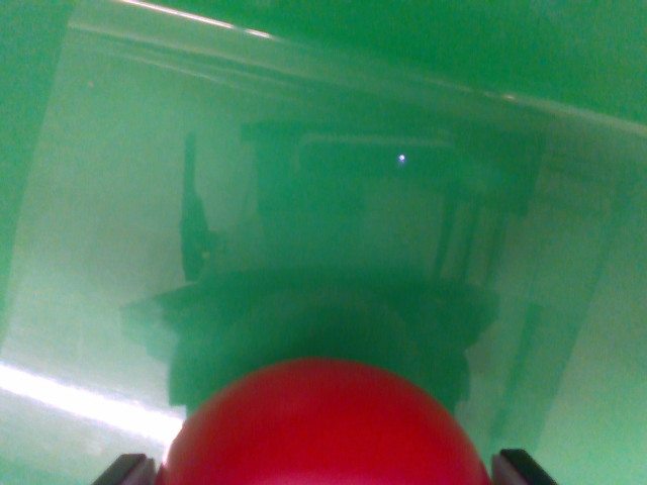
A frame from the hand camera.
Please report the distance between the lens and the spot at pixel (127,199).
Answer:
16.0 cm.
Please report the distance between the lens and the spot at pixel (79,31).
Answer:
15.4 cm.
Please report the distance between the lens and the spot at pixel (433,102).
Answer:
15.9 cm.
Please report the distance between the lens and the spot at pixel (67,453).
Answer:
16.8 cm.
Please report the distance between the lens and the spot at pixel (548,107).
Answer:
16.0 cm.
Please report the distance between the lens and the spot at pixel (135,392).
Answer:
16.7 cm.
